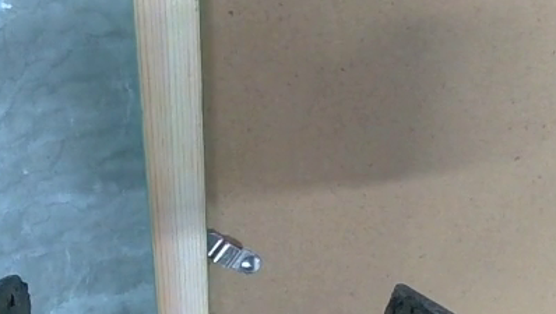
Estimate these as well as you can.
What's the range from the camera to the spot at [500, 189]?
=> I'd say 0.211 m.
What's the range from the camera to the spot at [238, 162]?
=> I'd say 0.182 m.
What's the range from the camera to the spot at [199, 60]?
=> I'd say 0.161 m.
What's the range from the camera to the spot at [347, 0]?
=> I'd say 0.172 m.
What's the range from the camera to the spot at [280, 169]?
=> I'd say 0.187 m.
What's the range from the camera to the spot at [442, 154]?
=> I'd say 0.199 m.
